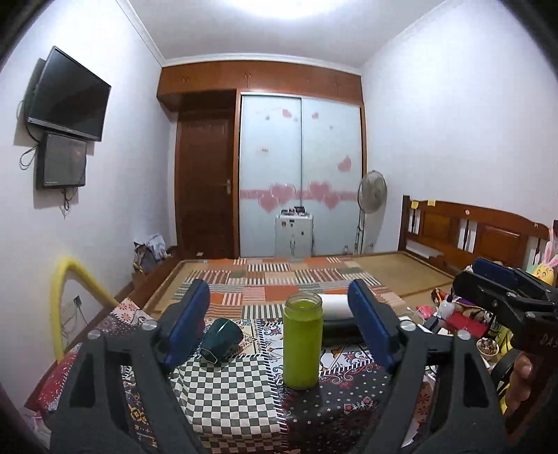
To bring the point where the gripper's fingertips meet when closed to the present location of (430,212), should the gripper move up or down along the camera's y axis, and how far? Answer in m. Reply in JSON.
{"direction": "up", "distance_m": 0.135}

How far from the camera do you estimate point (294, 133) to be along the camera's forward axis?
227.1cm

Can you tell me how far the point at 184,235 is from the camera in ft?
9.469

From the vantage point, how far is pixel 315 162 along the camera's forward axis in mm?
2352

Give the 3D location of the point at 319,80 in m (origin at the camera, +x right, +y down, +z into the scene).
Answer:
(0.497, -1.767, 2.157)

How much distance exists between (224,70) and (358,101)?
1693mm

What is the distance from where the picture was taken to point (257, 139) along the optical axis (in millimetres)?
2236

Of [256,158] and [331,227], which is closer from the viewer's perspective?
[256,158]

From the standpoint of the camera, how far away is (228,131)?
2.721m

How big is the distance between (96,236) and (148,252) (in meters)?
0.646

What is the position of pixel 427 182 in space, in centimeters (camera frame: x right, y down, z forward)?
(120.2, -34.5, 142.1)

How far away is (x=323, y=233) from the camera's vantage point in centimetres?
248.1

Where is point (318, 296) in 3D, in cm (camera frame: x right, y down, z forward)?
(5.8, 10.7, 30.6)

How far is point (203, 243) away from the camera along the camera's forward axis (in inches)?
115.58

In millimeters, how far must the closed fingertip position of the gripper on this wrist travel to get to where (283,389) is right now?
302

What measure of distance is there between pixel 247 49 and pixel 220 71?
1.376ft

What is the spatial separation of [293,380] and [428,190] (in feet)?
5.623

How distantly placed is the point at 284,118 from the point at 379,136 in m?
1.091

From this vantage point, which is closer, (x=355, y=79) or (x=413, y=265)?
(x=413, y=265)

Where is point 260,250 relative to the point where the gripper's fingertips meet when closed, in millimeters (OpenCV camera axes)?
(-216, 261, 2301)

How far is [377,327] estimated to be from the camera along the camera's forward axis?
0.273ft

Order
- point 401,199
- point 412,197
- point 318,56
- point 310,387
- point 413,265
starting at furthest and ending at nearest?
point 318,56 → point 401,199 → point 412,197 → point 413,265 → point 310,387

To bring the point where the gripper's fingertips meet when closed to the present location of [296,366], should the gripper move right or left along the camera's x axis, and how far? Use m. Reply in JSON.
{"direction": "right", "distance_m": 0.028}

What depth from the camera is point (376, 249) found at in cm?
224.8

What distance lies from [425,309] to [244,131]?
2.289 m

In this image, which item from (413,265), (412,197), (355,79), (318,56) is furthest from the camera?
(355,79)
